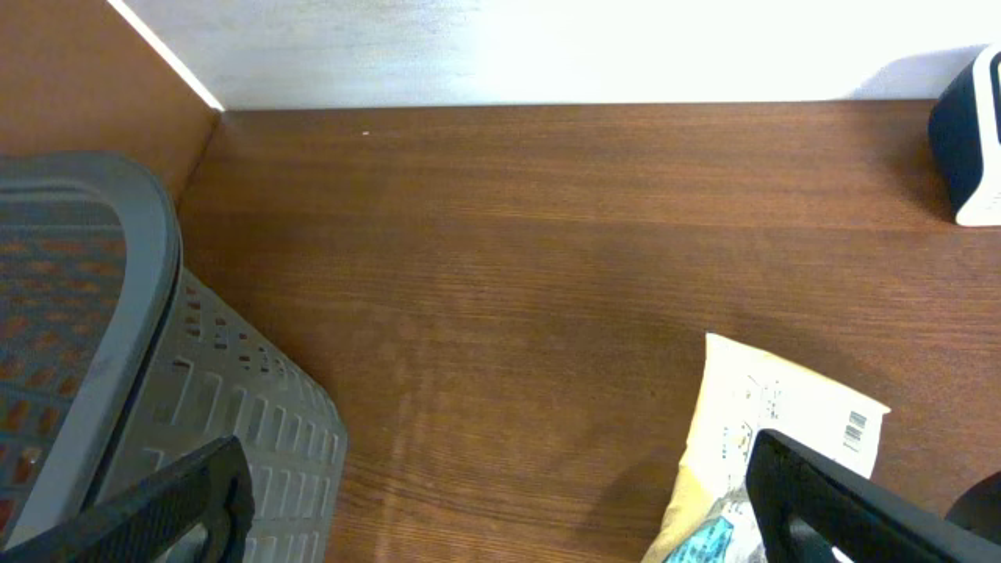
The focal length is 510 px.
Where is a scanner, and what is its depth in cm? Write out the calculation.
Location: (975, 141)
Edge pixels: (964, 69), (964, 224)
Span in pixels = 224 - 69 = 155 px
Physical span ≈ 13.2 cm
Depth = focal length × physical span / span in pixels = 510 × 13.2 / 155 = 43.4 cm
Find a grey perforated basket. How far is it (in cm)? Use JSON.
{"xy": [141, 376], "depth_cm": 17.6}
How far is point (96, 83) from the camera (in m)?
0.508
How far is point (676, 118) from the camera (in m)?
0.526
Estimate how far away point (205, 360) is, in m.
0.237
